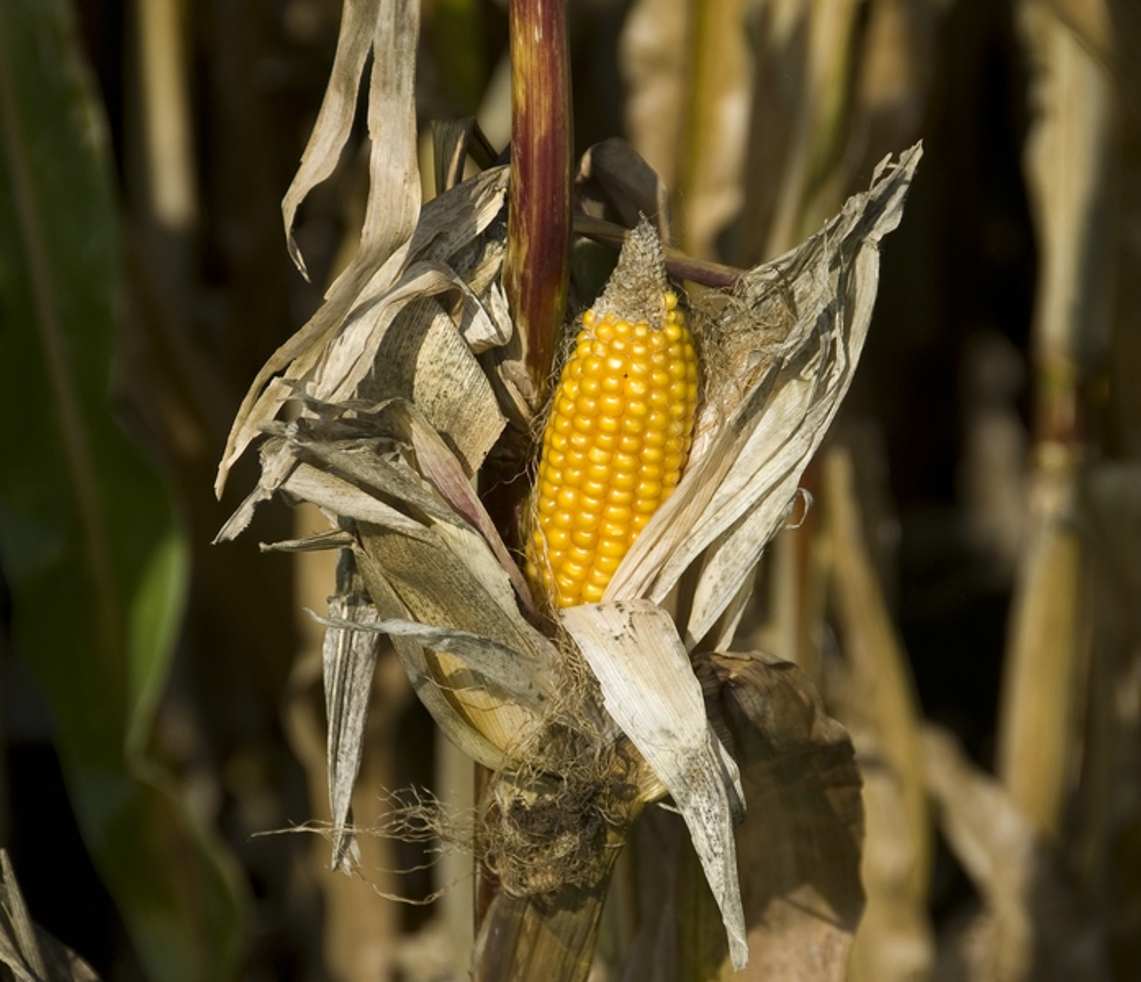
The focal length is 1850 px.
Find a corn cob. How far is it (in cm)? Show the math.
Position in the image: (609, 449)
Opposite edges: (557, 606), (665, 292)
Size in pixels = sqrt((665 - 557)**2 + (606 - 292)**2) = 332 px
Real size ~ 9.4 cm
Distance from the camera = focal length * real size / size in pixels = 1850 * 9.4 / 332 = 52.4 cm
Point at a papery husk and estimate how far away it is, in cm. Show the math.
Position in the image: (766, 401)
Opposite edges: (688, 642), (919, 146)
Size in pixels = sqrt((919 - 688)**2 + (642 - 146)**2) = 547 px
Real size ~ 16.1 cm
Distance from the camera = focal length * real size / size in pixels = 1850 * 16.1 / 547 = 54.5 cm
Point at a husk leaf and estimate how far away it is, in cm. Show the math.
Position in the image: (670, 732)
Opposite edges: (611, 604), (745, 961)
Size in pixels = sqrt((745 - 611)**2 + (961 - 604)**2) = 381 px
Real size ~ 10.5 cm
Distance from the camera = focal length * real size / size in pixels = 1850 * 10.5 / 381 = 51.0 cm
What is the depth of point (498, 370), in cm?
53.6
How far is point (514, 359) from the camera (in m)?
0.533
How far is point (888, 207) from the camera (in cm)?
53.2
